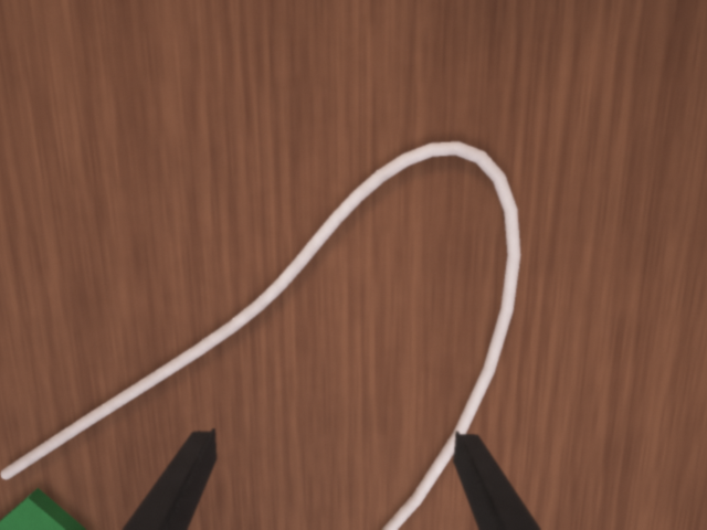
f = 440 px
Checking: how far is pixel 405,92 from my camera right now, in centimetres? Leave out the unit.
17
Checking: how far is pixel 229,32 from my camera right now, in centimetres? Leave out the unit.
17
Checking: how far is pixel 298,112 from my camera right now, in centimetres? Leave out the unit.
17
